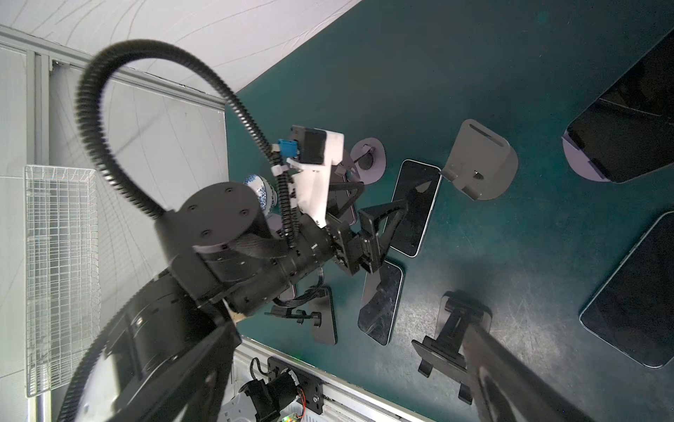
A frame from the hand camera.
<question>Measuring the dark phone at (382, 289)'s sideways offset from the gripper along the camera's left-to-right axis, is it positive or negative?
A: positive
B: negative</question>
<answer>A</answer>
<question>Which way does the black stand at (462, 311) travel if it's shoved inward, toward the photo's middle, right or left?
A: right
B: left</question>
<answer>B</answer>
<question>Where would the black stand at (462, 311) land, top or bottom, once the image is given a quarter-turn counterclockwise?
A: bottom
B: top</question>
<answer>B</answer>
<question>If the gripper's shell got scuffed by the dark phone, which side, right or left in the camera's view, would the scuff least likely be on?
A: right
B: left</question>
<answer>B</answer>
